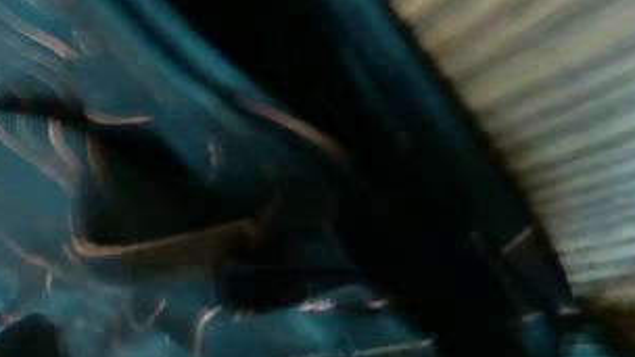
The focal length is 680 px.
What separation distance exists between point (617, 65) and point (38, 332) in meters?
0.076

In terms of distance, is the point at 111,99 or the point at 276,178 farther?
the point at 111,99

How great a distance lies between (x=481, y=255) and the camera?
8.9 centimetres

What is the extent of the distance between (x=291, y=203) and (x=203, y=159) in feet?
0.062

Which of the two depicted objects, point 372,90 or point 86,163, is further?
point 86,163

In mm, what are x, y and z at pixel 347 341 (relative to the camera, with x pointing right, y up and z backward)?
(5, -24, -104)

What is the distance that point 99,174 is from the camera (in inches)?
4.97

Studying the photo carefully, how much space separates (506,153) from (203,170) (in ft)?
0.153

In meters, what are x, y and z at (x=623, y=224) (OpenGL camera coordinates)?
(0.035, -0.005, -0.079)

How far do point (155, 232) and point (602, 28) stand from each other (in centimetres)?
8.4

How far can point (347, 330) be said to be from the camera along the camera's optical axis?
0.101 m

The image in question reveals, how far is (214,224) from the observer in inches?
4.32

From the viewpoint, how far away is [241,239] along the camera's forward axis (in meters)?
0.105

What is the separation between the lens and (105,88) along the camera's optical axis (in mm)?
114

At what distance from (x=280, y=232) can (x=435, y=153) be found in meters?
0.027

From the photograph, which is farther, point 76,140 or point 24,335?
point 76,140

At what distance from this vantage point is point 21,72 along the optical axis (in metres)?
0.136

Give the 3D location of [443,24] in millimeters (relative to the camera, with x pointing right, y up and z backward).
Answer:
(14, 18, -76)

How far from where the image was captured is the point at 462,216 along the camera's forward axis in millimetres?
87

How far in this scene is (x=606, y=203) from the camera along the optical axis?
0.258ft
